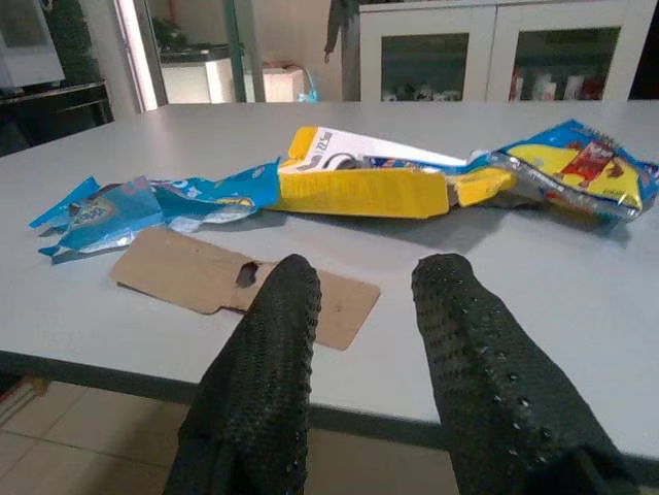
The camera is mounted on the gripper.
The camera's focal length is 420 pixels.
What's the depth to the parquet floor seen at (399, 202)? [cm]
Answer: I don't see any parquet floor in this image.
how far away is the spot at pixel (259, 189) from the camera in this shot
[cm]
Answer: The spot at pixel (259, 189) sits about 30.8 cm away.
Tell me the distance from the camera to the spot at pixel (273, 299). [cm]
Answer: Looks like 7.8 cm.
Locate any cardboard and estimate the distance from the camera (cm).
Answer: (221, 282), 23.0 cm
